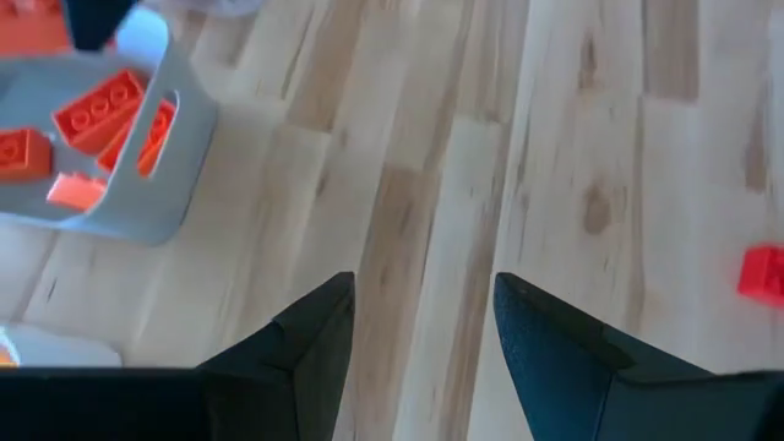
Q1. Could you estimate how far the block seen at [77, 191] is from the camera? Tell me briefly.
A1. 25.9 cm.

Q2. How far apart are the fingertips and the white bin seen at [140, 210]? Answer in a sentence.
A2. The white bin seen at [140, 210] is 21.0 cm away.

Q3. Determine the displacement, expressed in the gripper frame, that brings the fingertips to the orange-block bin seen at [26, 146]. Answer in a sentence.
A3. It needs 27.9 cm left, 1.1 cm up and 19.1 cm forward.

